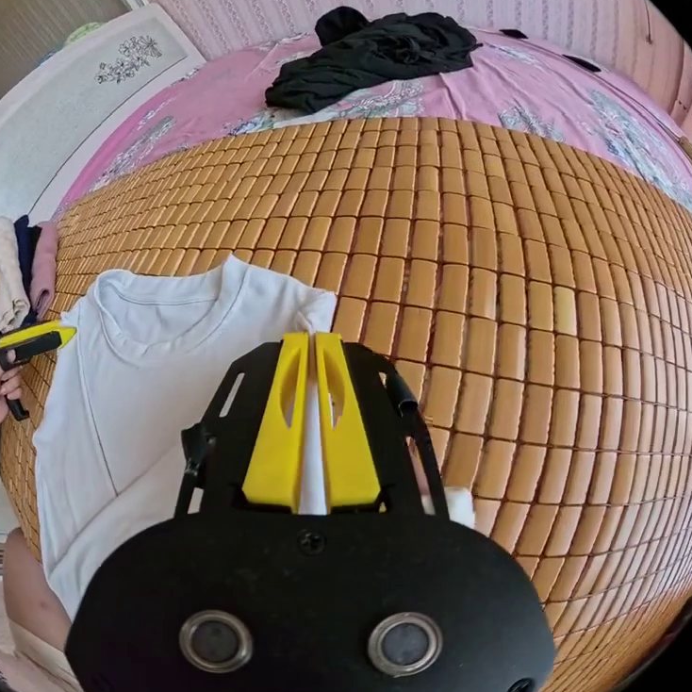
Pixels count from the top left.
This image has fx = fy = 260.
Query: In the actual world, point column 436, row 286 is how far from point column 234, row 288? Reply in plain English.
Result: Estimated: 16.7 centimetres.
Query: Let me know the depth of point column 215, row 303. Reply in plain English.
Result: The camera is 21.6 centimetres from point column 215, row 303.
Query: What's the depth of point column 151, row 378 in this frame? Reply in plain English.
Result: I'd estimate 20.7 centimetres.
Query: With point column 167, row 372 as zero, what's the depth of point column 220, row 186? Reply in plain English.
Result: Around 8.0 centimetres deeper.
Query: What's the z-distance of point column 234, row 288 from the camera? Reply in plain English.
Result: Maybe 21.4 centimetres.
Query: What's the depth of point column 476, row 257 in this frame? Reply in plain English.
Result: 19.5 centimetres, roughly.
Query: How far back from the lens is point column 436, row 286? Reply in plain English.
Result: It's roughly 19.4 centimetres from the lens.
